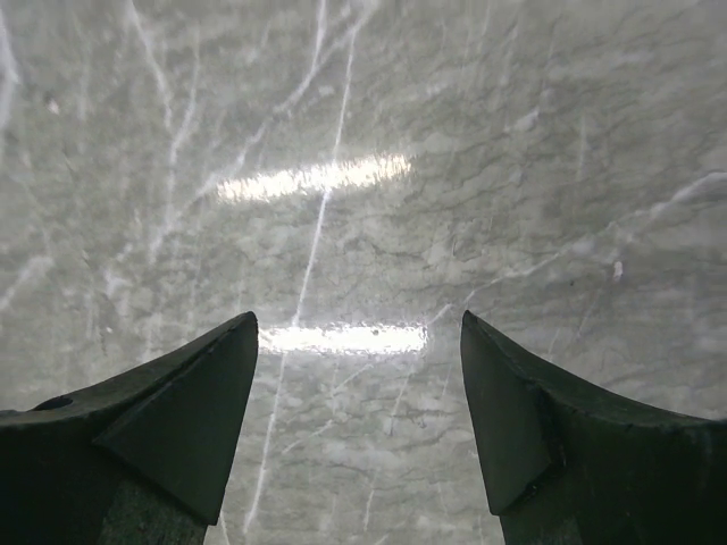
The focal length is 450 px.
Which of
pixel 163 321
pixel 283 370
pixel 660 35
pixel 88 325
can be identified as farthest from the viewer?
pixel 88 325

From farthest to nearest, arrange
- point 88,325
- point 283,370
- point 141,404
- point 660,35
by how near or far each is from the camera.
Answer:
point 88,325, point 283,370, point 660,35, point 141,404

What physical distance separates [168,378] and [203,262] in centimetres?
20.8

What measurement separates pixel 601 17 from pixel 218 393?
219 mm

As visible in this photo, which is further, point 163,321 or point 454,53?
point 163,321

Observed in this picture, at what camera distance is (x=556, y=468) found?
0.07 meters

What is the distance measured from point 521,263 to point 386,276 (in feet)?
0.24

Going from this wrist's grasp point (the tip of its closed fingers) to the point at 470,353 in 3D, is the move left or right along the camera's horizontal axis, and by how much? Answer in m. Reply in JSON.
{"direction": "right", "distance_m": 0.034}

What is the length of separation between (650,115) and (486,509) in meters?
0.22

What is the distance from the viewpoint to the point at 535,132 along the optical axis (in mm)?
214

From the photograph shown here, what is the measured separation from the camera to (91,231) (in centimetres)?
30.9

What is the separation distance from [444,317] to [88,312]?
260 millimetres

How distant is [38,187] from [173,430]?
32.0cm

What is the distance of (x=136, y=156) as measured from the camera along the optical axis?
287 millimetres

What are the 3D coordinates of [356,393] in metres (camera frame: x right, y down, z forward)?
(-0.010, 0.074, 0.267)

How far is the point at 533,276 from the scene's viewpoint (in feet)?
0.74

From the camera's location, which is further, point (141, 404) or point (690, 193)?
point (690, 193)

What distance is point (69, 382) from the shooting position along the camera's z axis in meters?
0.34

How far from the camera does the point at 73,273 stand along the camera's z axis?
32.2 centimetres

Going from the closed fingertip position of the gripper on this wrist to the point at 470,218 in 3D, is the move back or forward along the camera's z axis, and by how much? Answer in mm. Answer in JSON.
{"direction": "forward", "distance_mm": 80}

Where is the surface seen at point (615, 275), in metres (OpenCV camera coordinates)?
(0.117, 0.002, 0.214)

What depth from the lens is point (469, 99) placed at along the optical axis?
22.0 cm

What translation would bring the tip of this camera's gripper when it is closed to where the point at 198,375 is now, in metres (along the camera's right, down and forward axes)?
(-0.034, 0.005, -0.050)

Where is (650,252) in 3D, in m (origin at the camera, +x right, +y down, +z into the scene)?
(0.130, -0.008, 0.207)

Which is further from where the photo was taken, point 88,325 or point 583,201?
point 88,325

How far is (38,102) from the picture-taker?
0.30 metres

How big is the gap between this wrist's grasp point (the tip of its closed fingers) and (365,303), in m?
0.11
